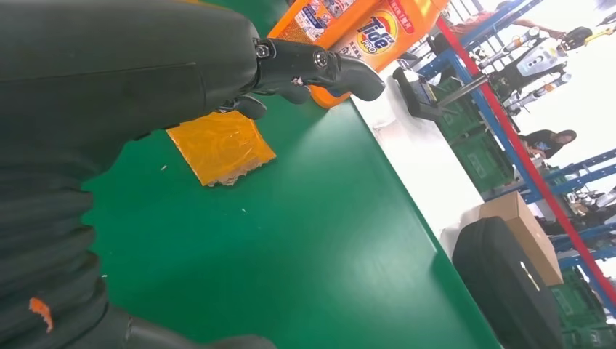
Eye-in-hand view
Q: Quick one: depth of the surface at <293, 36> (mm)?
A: From the lens, the surface at <293, 36> is about 497 mm away.
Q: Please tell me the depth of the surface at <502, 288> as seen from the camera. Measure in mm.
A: From the viewpoint of this photo, the surface at <502, 288> is 636 mm away.
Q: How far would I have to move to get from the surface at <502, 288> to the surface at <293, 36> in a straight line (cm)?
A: The vector from the surface at <502, 288> to the surface at <293, 36> has a length of 63.0 cm.
